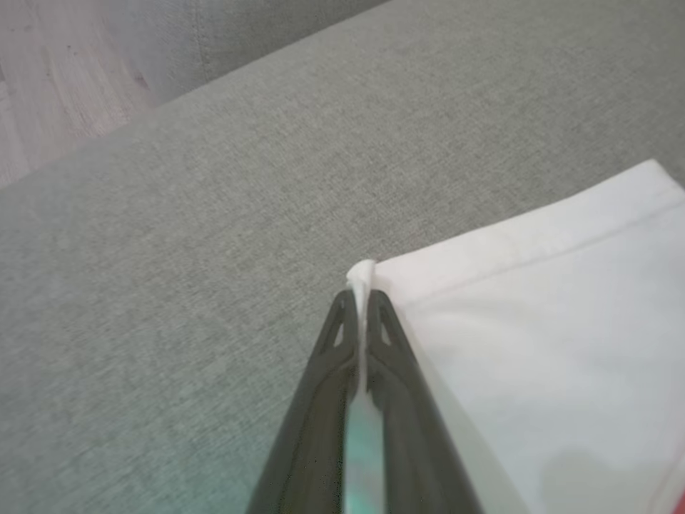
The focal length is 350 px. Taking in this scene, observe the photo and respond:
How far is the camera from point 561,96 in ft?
0.444

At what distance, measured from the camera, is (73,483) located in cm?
9.2

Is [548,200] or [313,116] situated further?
[313,116]

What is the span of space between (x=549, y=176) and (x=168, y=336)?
0.136m

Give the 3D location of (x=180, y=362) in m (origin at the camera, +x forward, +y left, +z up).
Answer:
(0.103, 0.048, -0.031)

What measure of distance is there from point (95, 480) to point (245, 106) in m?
0.139

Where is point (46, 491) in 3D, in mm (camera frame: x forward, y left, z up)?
(91, 81, -64)

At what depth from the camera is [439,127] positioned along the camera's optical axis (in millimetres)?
133

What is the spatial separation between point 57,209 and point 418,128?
0.141 metres

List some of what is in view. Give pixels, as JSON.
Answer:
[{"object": "white sleeve", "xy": [581, 308]}]

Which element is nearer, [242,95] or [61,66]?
[242,95]

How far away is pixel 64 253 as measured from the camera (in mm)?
125

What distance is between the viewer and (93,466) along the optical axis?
9.3cm

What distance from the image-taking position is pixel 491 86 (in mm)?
141

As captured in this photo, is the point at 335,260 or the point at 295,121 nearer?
the point at 335,260

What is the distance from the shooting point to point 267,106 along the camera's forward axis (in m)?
0.149

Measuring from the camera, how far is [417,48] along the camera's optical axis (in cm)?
15.7
